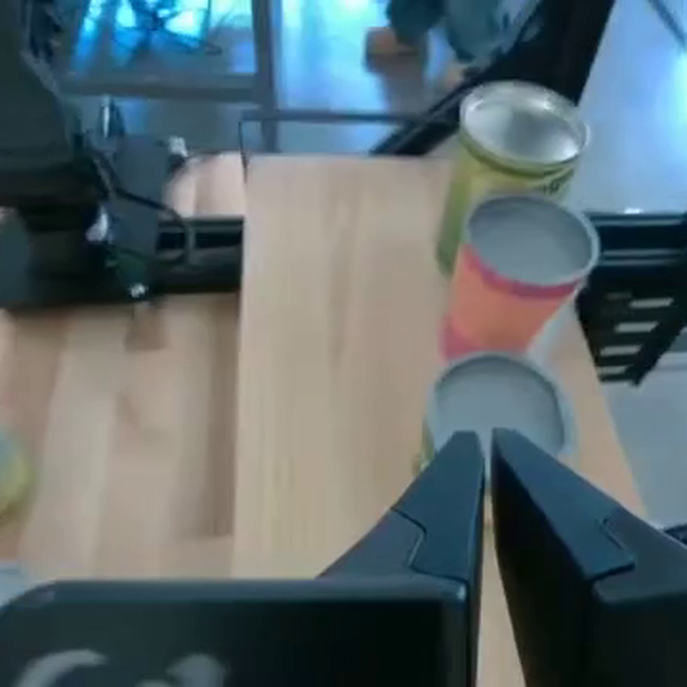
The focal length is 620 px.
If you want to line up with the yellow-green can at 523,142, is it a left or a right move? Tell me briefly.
Right for the yellow-green can at 523,142.
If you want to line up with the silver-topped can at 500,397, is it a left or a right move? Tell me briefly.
Right for the silver-topped can at 500,397.
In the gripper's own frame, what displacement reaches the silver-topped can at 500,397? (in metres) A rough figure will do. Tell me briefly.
Move 0.02 m right, 0.05 m down and 0.15 m forward.
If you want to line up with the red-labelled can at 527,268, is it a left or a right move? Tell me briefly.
Right for the red-labelled can at 527,268.
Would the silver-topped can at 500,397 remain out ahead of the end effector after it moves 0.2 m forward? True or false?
false
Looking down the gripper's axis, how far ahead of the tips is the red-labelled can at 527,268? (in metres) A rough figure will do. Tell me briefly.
About 0.17 m along the axis.
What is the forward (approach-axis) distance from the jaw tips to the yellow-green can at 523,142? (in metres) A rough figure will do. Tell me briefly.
Around 0.22 m to go.
